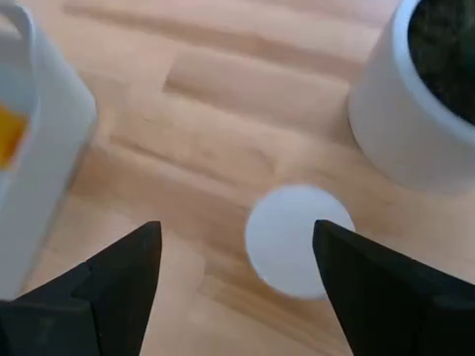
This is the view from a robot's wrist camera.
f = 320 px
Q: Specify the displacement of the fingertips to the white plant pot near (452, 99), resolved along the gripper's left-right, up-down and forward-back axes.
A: 9.3 cm to the right, 4.0 cm up, 4.4 cm forward
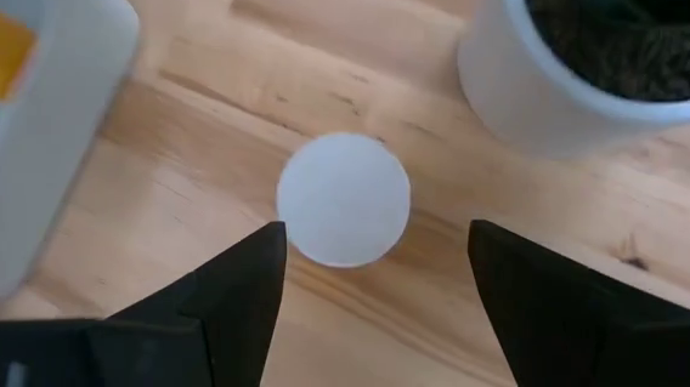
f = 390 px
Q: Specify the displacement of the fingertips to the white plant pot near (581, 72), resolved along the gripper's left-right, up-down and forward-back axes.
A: 7.1 cm to the right, 4.0 cm up, 4.3 cm forward
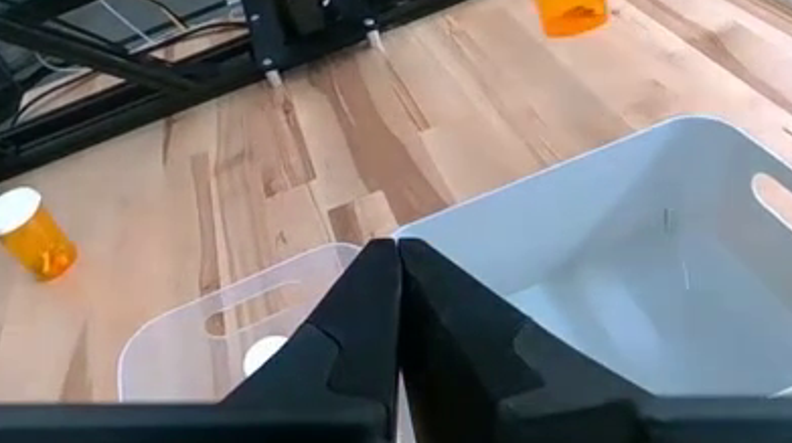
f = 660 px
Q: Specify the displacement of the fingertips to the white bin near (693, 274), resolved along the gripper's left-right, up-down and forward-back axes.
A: 18.2 cm to the right, 13.2 cm down, 21.7 cm forward
